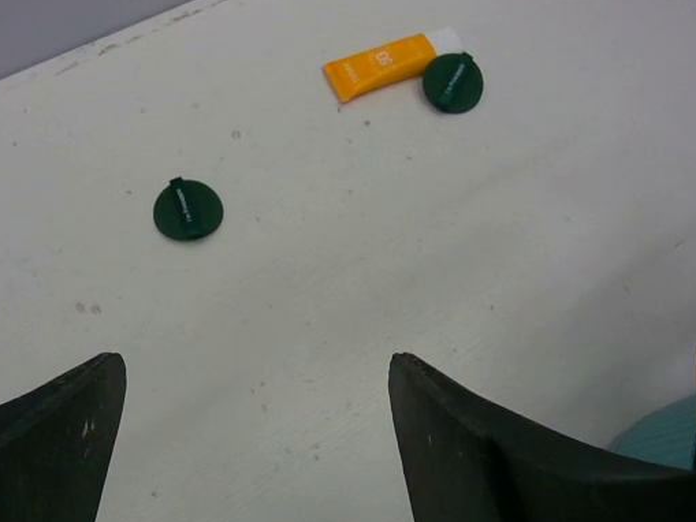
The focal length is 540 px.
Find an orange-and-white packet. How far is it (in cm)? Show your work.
Pixel: (398, 60)
Endpoints: (331, 84), (458, 38)
Apparent span = √((458 - 331)² + (84 - 38)²) = 135 px
Actual span ≈ 11.7 cm
Distance from the camera = focal length × actual span / apparent span = 540 × 11.7 / 135 = 46.8 cm
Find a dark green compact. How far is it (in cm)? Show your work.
Pixel: (188, 209)
Endpoints: (154, 204), (221, 216)
Apparent span = √((221 - 154)² + (216 - 204)²) = 68 px
Actual span ≈ 5.1 cm
Distance from the camera = focal length × actual span / apparent span = 540 × 5.1 / 68 = 40.5 cm
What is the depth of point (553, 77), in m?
0.458
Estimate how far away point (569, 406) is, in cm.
34.6
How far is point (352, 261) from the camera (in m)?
0.387
